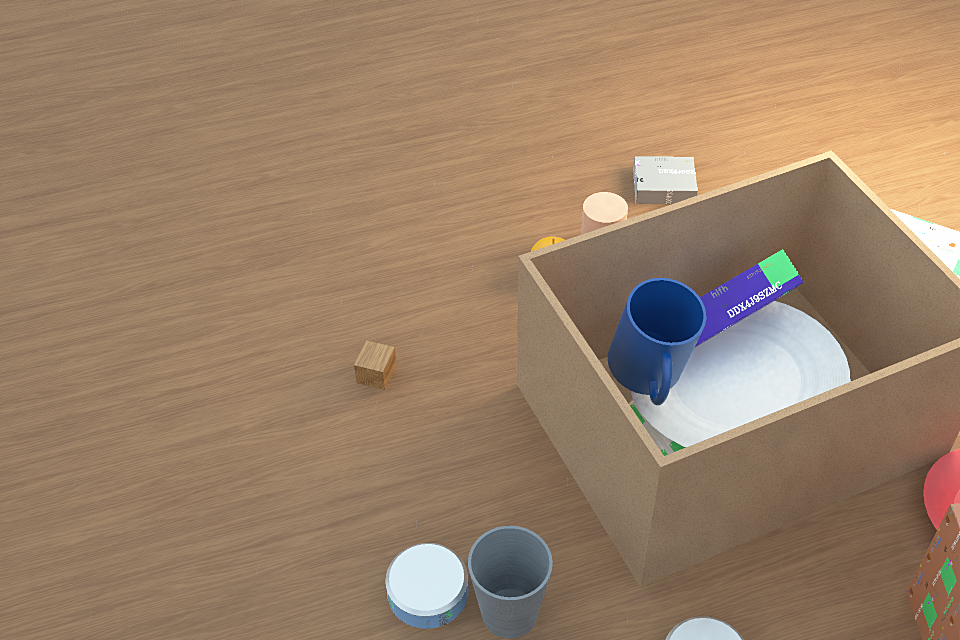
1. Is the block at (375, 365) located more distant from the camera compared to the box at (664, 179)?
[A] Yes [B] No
[B]
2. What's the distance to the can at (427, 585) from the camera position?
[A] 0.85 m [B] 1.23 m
[B]
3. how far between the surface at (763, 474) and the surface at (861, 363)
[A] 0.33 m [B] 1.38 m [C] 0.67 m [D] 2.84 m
[A]
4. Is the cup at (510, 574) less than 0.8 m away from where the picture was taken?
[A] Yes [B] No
[B]
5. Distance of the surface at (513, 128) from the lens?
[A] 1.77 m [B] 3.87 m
[A]
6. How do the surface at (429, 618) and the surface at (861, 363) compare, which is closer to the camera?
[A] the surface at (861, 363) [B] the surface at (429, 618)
[B]
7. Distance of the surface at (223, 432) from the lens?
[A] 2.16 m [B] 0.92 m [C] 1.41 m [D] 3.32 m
[C]
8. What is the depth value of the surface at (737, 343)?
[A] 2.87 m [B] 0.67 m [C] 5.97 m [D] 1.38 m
[D]
